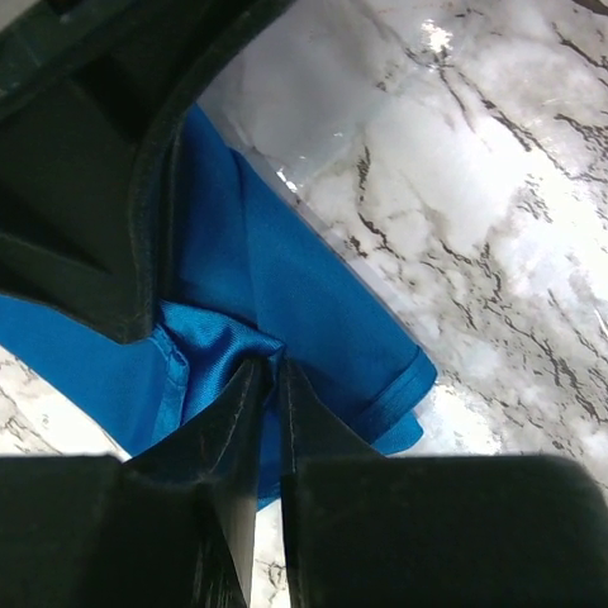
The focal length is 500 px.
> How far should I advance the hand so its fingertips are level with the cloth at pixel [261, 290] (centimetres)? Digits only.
1.2
